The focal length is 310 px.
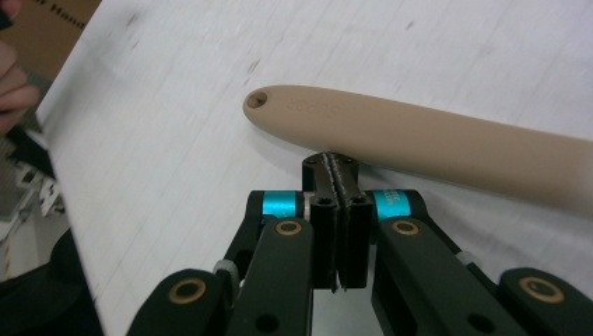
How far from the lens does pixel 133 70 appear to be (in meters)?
0.267

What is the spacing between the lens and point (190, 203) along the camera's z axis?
0.509ft

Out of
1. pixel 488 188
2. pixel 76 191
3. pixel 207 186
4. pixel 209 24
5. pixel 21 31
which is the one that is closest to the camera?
pixel 488 188

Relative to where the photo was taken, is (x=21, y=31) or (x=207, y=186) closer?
(x=207, y=186)

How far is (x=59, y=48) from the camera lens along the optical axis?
1509 mm

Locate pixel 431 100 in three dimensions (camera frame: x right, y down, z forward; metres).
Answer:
(0.045, -0.023, 0.102)

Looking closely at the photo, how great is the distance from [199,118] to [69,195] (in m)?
0.161

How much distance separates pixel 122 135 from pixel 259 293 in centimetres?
22.6

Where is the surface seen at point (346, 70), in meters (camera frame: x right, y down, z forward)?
(0.021, -0.040, 0.128)

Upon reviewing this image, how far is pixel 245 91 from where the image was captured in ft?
0.532

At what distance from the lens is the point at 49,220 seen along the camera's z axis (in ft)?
6.217

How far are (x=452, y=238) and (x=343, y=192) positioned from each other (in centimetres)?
3.5

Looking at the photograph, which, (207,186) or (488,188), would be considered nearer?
(488,188)

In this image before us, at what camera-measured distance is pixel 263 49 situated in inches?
6.55

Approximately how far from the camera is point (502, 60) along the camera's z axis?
0.093 meters

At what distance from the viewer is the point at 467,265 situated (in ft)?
0.199

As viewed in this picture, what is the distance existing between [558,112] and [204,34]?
8.03 inches
